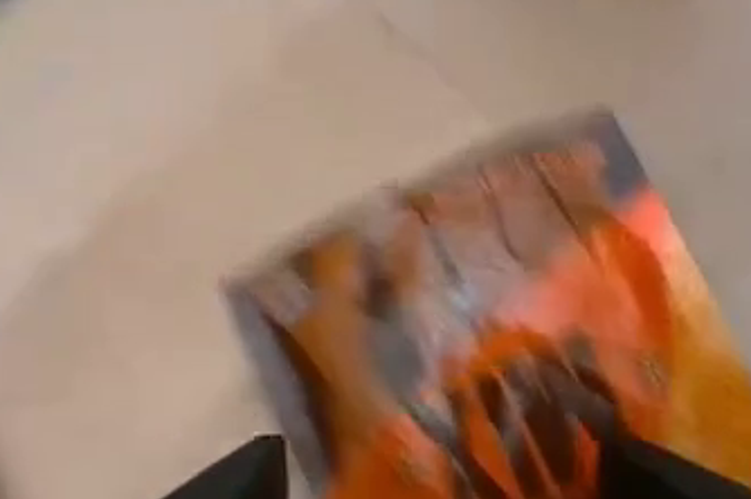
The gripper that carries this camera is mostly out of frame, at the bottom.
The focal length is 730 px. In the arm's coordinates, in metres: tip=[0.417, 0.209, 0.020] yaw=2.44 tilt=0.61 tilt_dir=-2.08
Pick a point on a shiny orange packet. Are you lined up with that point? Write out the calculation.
Shiny orange packet: pixel (520, 320)
Going straight down, the gripper lands at: (435, 475)
Error right in the picture ≈ 0.013 m
Error up in the picture ≈ 0.022 m
Picture right, in the arm's axes = (cos(yaw), sin(yaw)) = (cos(2.44), sin(2.44)) = (-0.764, 0.645)
Picture up, in the arm's axes = (-sin(yaw), cos(yaw)) = (-0.645, -0.764)
Move = error right * picture right + error up * picture up = 0.013 * (-0.764, 0.645) + 0.022 * (-0.645, -0.764) = (-0.024, -0.008) m
New position = tip + move = (0.417, 0.209) + (-0.024, -0.008) = (0.393, 0.201) m
Distance to move = sqrt((-0.024)^2 + (-0.008)^2) = 0.025 m
Lined up (within 0.02 m)? 0.025 >= 0.02, so no
